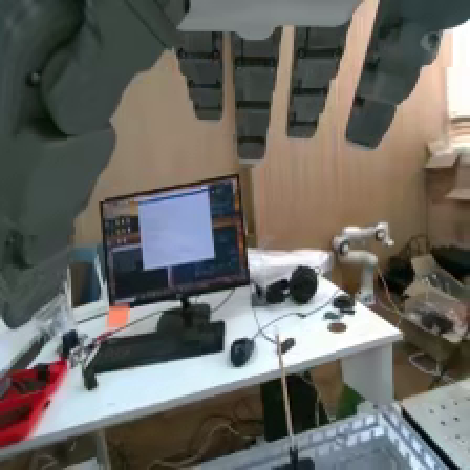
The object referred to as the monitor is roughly 52.1 centimeters long.
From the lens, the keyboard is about 93.3 centimeters away.
